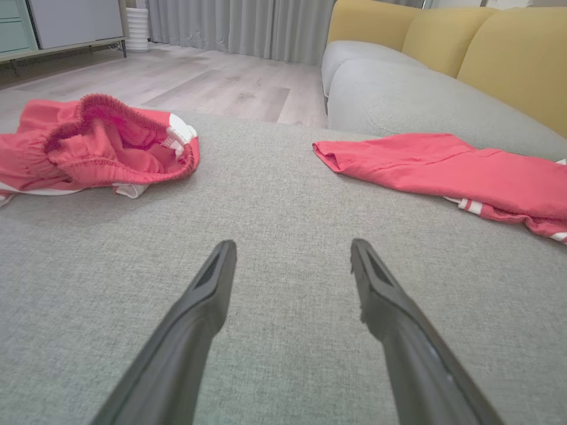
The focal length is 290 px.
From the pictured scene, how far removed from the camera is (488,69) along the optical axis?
46.45 inches

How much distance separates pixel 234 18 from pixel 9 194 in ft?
12.32

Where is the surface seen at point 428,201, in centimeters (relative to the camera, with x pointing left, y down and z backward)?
(-13.1, -1.0, -25.6)

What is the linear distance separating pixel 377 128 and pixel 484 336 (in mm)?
543

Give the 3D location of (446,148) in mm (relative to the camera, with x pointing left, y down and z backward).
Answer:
(-198, -78, -346)

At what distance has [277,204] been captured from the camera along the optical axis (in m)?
0.24

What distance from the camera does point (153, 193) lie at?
0.23 m

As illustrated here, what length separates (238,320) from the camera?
155mm

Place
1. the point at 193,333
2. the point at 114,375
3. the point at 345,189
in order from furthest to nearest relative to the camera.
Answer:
1. the point at 345,189
2. the point at 114,375
3. the point at 193,333

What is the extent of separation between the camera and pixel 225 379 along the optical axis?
13.3cm

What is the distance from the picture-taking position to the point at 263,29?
10.852 feet

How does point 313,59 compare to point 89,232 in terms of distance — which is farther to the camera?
point 313,59

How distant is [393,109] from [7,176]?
69.1cm

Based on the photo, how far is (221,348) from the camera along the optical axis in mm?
144

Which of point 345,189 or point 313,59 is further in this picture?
point 313,59

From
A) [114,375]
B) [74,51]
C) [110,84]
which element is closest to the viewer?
[114,375]

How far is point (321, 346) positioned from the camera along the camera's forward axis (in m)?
0.15

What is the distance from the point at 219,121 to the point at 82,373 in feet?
1.09

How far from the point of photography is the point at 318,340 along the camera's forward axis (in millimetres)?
150

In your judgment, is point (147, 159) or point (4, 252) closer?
point (4, 252)

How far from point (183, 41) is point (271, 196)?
3.97m

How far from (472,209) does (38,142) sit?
33.5 cm

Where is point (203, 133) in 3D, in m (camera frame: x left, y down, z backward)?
(0.095, -0.094, -0.353)
